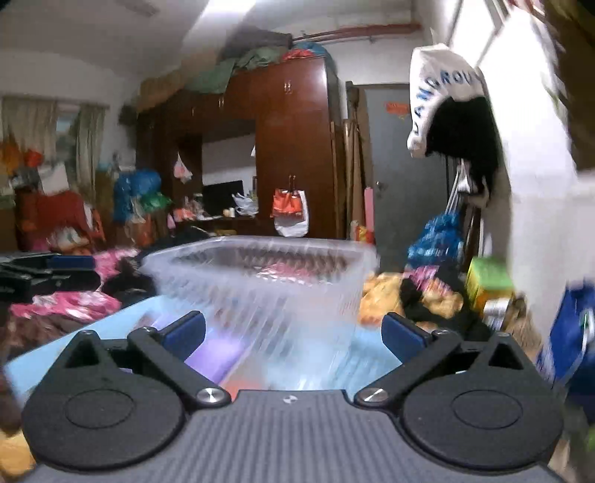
Quick one: the green box or the point at 399,90, which is farther out from the camera? the point at 399,90
Give a pixel on a dark wardrobe, and its distance along the optical axis in m. 294,148, 2.49 m
